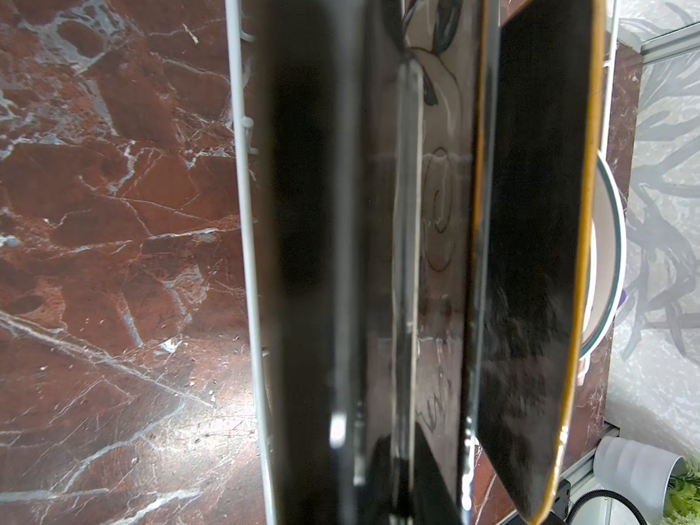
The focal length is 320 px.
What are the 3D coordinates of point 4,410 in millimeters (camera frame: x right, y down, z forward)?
(-203, 82, 210)

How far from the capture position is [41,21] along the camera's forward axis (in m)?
0.194

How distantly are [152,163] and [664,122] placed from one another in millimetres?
827

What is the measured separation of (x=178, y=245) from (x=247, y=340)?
0.086 meters

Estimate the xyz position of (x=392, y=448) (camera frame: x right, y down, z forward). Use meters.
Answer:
(0.011, 0.044, 0.080)

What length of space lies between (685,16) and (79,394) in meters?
0.903

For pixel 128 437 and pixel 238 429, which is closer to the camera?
pixel 128 437

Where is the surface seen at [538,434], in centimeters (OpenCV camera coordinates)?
(7.7, 6.5, 12.3)

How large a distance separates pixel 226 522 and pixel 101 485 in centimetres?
10.0

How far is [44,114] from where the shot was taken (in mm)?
200

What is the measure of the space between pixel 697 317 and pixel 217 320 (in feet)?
2.601

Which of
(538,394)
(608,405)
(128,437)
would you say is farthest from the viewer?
(608,405)

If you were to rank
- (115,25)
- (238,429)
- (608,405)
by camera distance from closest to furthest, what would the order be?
(115,25), (238,429), (608,405)

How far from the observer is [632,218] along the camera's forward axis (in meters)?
0.607

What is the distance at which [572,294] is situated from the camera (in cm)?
10.3

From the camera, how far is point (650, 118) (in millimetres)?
571

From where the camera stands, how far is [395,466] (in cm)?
7.4

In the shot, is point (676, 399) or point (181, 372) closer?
point (181, 372)

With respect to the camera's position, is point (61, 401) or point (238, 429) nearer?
point (61, 401)

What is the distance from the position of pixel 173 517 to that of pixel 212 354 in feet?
0.395

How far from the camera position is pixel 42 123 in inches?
7.86

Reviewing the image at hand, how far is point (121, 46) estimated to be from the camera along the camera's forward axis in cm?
21.0

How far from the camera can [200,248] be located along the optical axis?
244 mm
